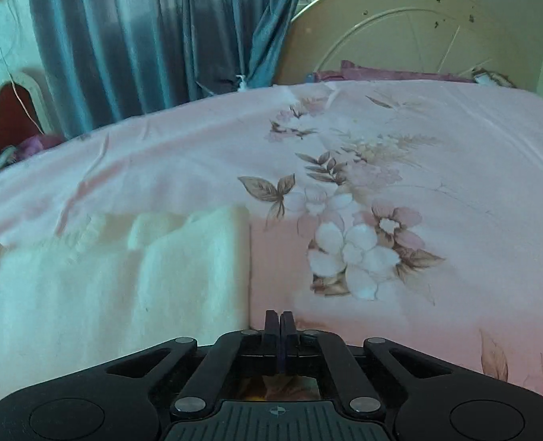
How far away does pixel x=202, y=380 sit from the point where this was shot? 6.4 cm
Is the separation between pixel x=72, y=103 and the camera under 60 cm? no
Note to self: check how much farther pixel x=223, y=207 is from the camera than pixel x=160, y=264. 4.0 cm
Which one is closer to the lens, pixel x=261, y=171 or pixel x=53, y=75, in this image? pixel x=261, y=171
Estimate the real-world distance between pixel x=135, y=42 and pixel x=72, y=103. 44.3 cm
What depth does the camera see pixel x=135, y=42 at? 110.1 cm
